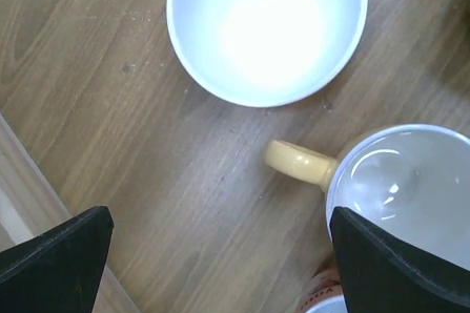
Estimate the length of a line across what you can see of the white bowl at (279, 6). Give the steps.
Real size ≈ 11.6 cm
Edges: (167, 6), (366, 6)
Size in pixels = 366 - 167 = 199 px
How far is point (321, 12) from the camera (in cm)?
26.8
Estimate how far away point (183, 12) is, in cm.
25.6
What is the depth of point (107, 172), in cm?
32.8
